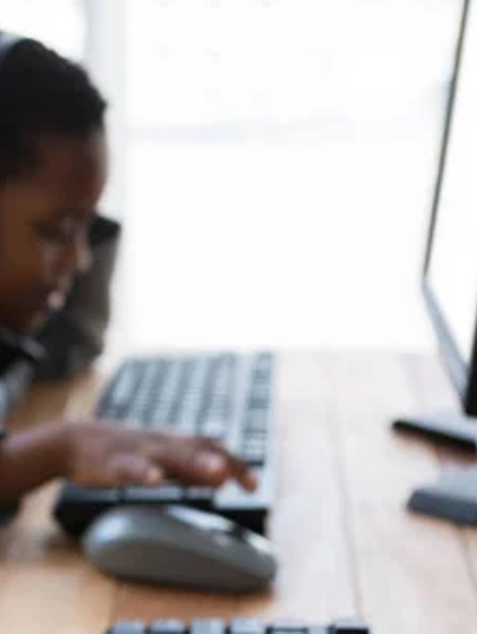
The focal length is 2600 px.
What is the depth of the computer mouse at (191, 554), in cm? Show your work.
Edges: (84, 533), (277, 561)
True size ≈ 10.6 cm
Size in the image = √((277 − 84)² + (561 − 533)²) = 195 px
Depth = focal length × true size ÷ size in the image = 2600 × 10.6 ÷ 195 = 141.3 cm
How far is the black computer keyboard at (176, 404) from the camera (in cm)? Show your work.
Edges: (58, 493), (273, 493)
True size ≈ 14.1 cm
Size in the image = 273 − 58 = 215 px
Depth = focal length × true size ÷ size in the image = 2600 × 14.1 ÷ 215 = 170.5 cm
